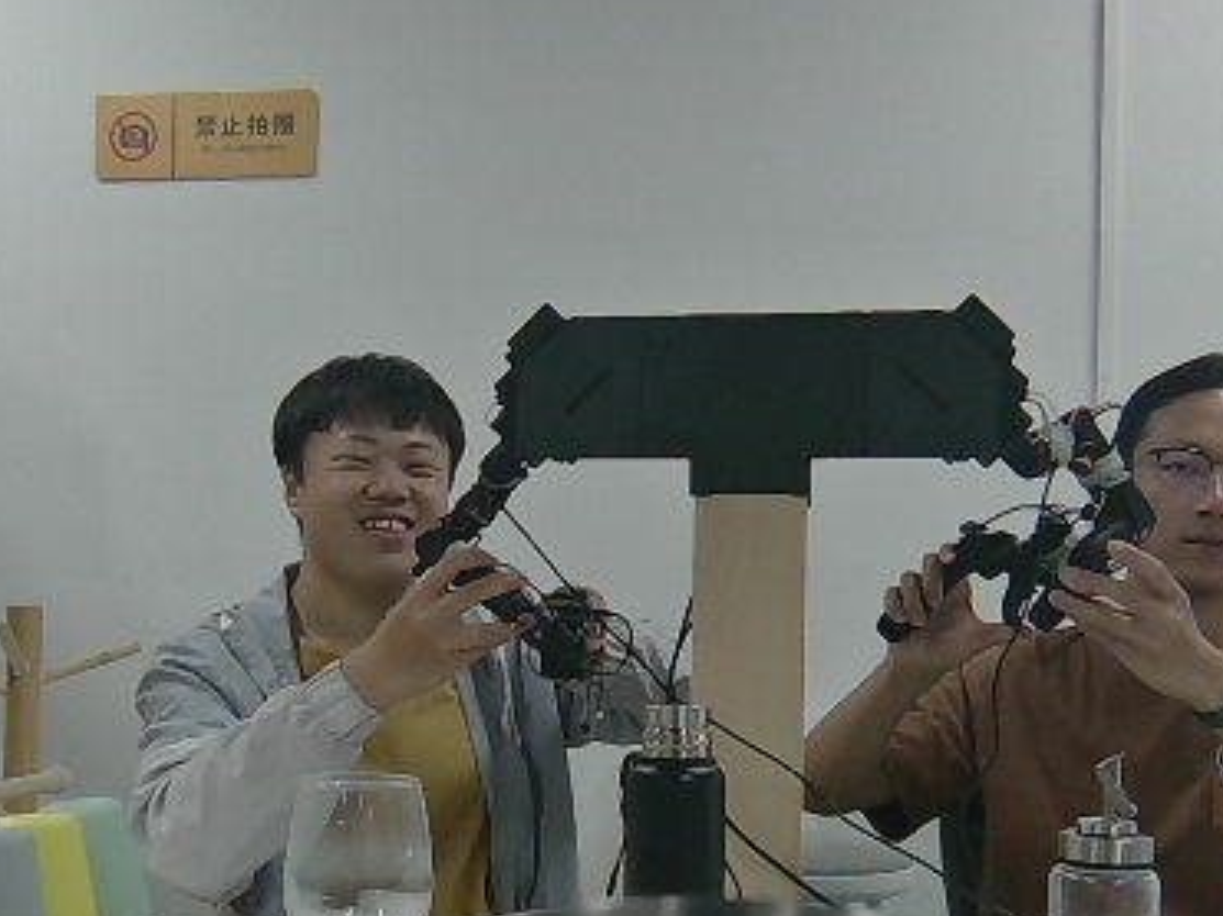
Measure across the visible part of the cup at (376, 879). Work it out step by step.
Real span ≈ 7.3 cm
Edge pixels: (285, 879), (430, 879)
Span in the image = 430 - 285 = 145 px
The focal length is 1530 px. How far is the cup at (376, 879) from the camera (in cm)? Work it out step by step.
Depth = focal length × real span / span in the image = 1530 × 7.3 / 145 = 77.0 cm
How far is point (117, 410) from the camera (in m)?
2.709
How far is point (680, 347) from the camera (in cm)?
127.4
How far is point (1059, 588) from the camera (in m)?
1.348
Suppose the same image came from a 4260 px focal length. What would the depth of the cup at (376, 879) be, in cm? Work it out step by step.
Depth = focal length × real span / span in the image = 4260 × 7.3 / 145 = 214.5 cm
